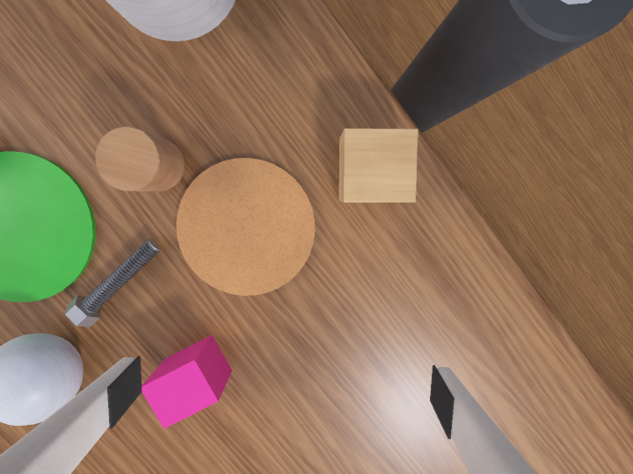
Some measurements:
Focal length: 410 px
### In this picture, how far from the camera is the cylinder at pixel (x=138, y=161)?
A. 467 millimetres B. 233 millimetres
B. 233 millimetres

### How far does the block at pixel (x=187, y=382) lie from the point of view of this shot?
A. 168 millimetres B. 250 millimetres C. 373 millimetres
B. 250 millimetres

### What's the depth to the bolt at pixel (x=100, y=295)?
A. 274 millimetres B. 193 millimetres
A. 274 millimetres

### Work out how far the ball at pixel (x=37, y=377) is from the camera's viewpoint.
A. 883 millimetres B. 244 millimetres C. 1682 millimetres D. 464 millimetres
B. 244 millimetres

